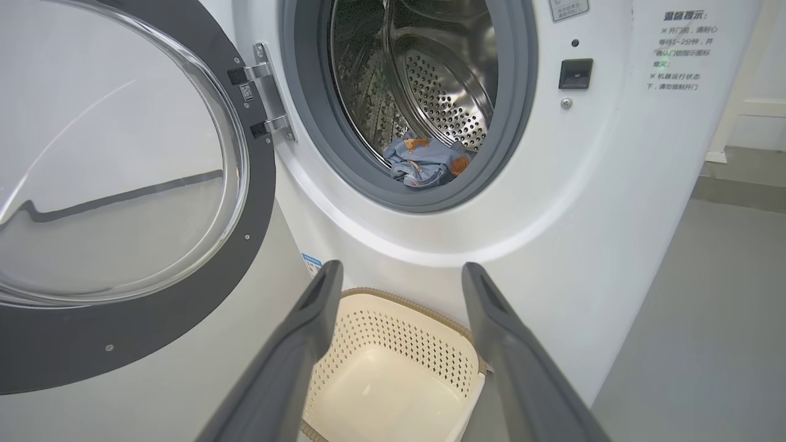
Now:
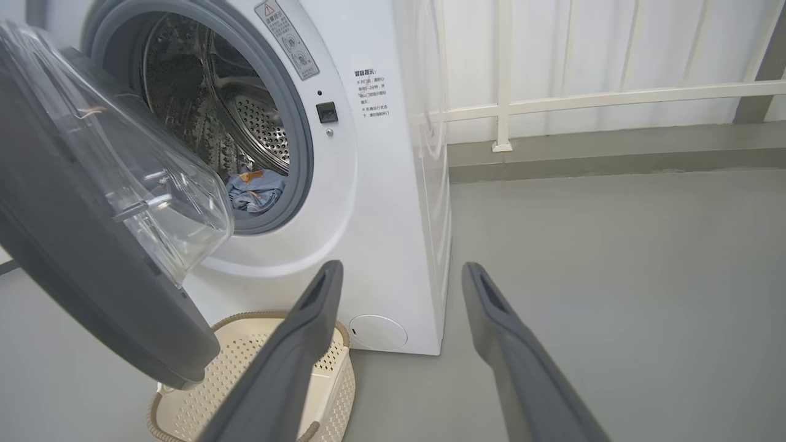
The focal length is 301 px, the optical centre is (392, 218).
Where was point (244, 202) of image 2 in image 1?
[402, 173]
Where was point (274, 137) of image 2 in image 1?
[436, 102]
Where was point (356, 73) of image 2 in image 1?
[667, 16]
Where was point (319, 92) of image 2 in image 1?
[575, 42]
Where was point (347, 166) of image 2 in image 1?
[574, 156]
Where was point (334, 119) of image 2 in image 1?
[582, 85]
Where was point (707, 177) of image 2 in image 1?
out of view
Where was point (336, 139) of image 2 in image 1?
[573, 113]
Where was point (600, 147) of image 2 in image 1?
out of view
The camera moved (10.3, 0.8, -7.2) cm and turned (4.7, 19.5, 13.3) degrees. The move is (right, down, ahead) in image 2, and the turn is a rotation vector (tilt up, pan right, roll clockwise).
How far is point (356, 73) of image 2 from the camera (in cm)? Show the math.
Same point in image 1: (667, 16)
Lens distortion: too large to triangulate
Estimated depth ≈ 29.5 cm
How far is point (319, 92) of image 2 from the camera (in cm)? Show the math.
Same point in image 1: (575, 42)
Lens distortion: small
With the camera's turn undone = (575, 42) rotated by (-4.7, -19.5, -13.3) degrees = (417, 69)
Disparity in x = 417 - 319 = 98 px
Pixels from centre = 417 - 392 = 25 px
Depth = (focal length · move right - pixels from centre · move ahead) / disparity = (301 · 10.3 - 25 · (-7.2)) / 98 = (3100.3 - (-180)) / 98 = 3280.3 / 98 = 33.5 cm
